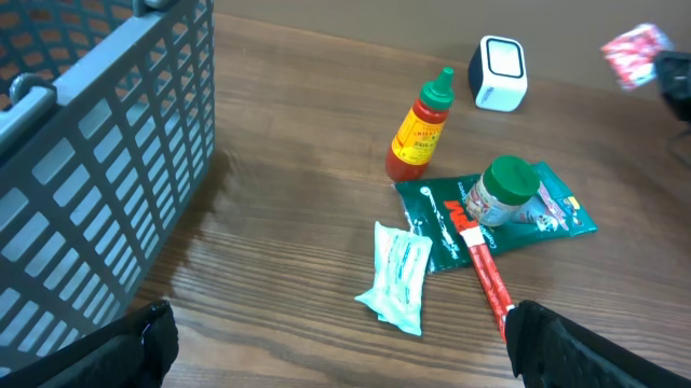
(1) The surface at <299, 210> vs the surface at <610, 345>, which is nearer the lens?
Solution: The surface at <610, 345>.
(2) Would you say the surface at <301, 294> or the surface at <533, 326> is farther from the camera?
Solution: The surface at <301, 294>.
(3) Report the depth value at the surface at <634, 247>.
Solution: About 536 millimetres.
(4) is the surface at <258, 120> more distant from the lens than the surface at <496, 274>
(Y/N)
Solution: Y.
(5) What is the Euclidean distance between the surface at <634, 247> and the surface at <533, 326>?
Solution: About 600 millimetres.
(6) How far is the surface at <496, 274> from the surface at <301, 294>?
Solution: About 245 millimetres.
